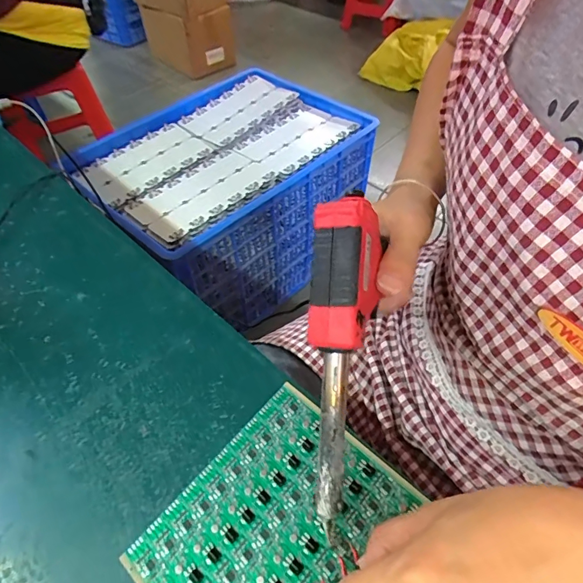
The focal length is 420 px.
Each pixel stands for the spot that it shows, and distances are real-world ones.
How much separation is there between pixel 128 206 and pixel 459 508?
0.851 m

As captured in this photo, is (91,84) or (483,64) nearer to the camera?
(483,64)

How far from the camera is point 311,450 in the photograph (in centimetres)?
26.9

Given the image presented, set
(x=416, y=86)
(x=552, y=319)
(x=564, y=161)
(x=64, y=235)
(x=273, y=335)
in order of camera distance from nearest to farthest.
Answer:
(x=564, y=161) → (x=552, y=319) → (x=64, y=235) → (x=273, y=335) → (x=416, y=86)

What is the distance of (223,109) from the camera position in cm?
114.1

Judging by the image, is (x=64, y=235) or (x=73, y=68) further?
(x=73, y=68)

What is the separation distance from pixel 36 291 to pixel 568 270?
0.384 metres

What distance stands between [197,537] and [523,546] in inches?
6.76

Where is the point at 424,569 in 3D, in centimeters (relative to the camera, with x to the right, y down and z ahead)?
(5.3, 11.0, 16.6)

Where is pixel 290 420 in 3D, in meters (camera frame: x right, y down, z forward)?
(-0.001, 0.087, 0.283)

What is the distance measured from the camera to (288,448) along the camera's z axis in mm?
272

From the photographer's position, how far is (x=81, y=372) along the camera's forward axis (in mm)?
313

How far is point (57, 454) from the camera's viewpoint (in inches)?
11.00

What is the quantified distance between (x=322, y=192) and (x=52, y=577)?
950 millimetres

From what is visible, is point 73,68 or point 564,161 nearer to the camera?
point 564,161

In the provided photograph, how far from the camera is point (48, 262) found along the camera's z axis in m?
0.380

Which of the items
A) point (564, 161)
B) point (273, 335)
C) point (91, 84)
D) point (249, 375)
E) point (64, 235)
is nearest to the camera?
point (564, 161)

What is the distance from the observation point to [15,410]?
0.298 m

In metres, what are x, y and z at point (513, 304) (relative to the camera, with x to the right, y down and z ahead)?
(0.124, 0.007, 0.236)

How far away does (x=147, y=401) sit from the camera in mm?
298

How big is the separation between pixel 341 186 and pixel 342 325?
3.176 feet

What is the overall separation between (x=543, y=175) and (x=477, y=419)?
189mm

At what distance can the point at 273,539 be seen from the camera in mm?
243
